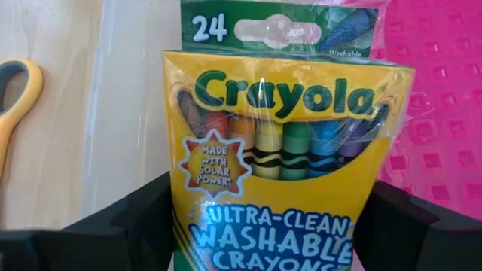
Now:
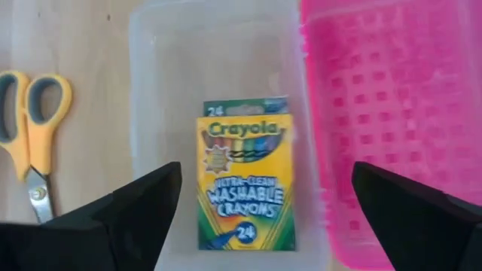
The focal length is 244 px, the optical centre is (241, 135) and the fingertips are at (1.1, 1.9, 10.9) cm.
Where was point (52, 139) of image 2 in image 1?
[8, 137]
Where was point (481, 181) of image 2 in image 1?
out of view
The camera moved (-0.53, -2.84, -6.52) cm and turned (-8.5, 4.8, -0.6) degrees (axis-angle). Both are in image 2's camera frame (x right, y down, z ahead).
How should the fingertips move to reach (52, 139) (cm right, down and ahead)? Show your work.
Match in image 1: (8, 137)
Lens distortion: small
With the camera's turn undone = (8, 137) rotated by (8.5, -4.8, 0.6) degrees = (-37, 96)
Disparity in x = -37 − 52 = -89 px
Pixels from centre = -37 − 241 = -278 px
Depth = (focal length × move right − pixels from centre × move ahead) ÷ disparity = (244 × (-0.53) − (-278) × (-6.52)) ÷ (-89) = (-129.32 − 1812.56) ÷ (-89) = -1941.88 ÷ (-89) = 21.8 cm
Right of the camera ≈ -17.1 cm
Down from the camera ≈ 0.4 cm
Offset = (right, down, depth) − fingertips = (-17.1, 0.4, 21.8) − (1.1, 1.9, 10.9) = (-18.2, -1.5, 10.9) cm
Between the fingers? no
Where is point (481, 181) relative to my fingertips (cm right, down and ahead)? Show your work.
Match in image 1: out of view, so can't triangulate
Depth by eye ≈ 18.0 cm
Right of the camera ≈ 17.9 cm
Down from the camera ≈ 3.5 cm
Offset = (right, down, depth) − fingertips = (17.9, 3.5, 18.0) − (1.1, 1.9, 10.9) = (16.8, 1.6, 7.1) cm
Between the fingers? no
